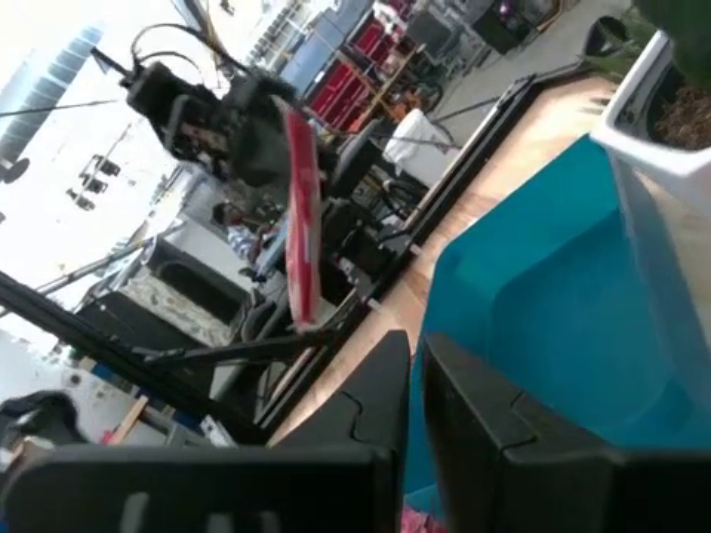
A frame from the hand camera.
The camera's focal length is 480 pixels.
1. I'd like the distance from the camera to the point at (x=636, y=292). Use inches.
About 12.2in.
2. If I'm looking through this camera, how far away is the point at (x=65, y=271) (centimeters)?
About 372.6cm.
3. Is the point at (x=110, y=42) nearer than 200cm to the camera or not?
No.
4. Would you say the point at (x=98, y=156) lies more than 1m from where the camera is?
Yes.
